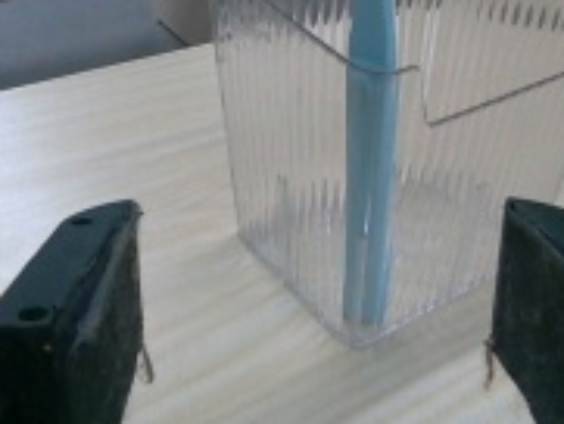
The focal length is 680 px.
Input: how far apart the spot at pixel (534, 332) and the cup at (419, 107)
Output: About 0.099 m.
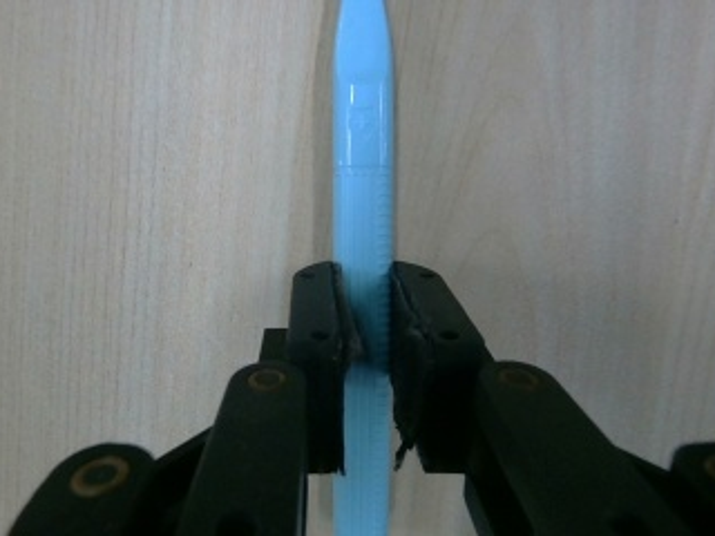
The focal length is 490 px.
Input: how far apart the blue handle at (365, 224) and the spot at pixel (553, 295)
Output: About 0.053 m.
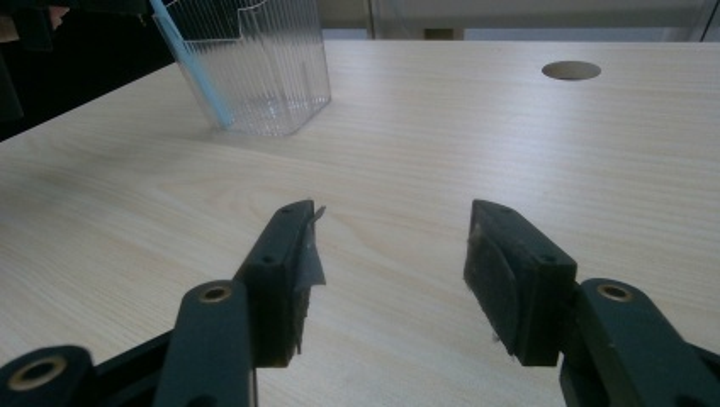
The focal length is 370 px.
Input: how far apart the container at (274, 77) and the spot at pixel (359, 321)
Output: About 0.203 m.
